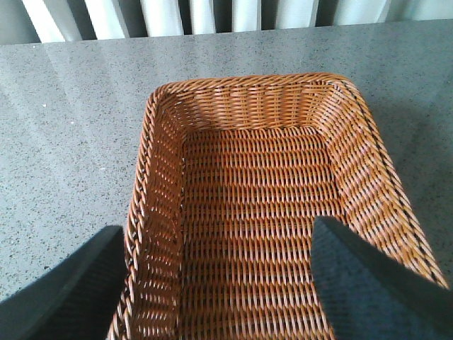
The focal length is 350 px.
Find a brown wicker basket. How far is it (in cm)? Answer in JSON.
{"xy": [159, 142], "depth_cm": 38.0}
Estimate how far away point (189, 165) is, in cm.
40.8
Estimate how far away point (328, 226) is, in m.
0.102
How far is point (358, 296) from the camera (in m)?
0.084
